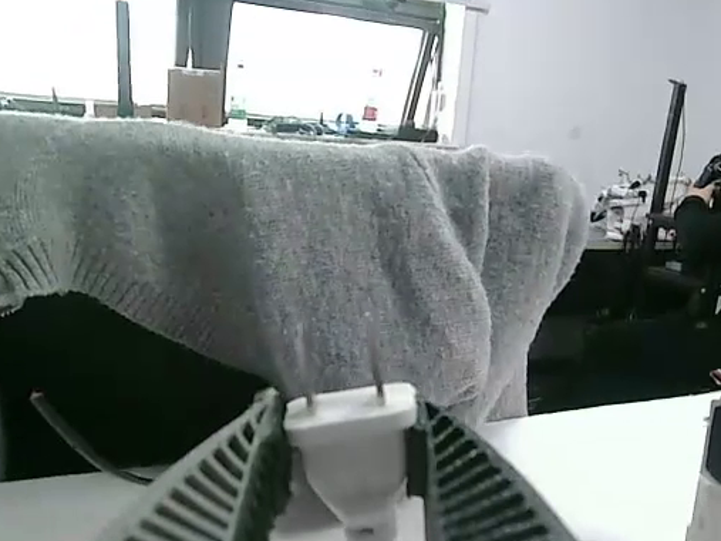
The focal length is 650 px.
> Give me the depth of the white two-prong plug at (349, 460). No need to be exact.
12 cm
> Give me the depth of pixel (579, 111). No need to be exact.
253 cm
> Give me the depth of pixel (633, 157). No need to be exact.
257 cm
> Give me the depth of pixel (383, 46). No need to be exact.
244 cm
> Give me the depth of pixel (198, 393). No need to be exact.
43 cm
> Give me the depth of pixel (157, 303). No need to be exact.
36 cm
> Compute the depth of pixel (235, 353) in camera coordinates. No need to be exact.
39 cm
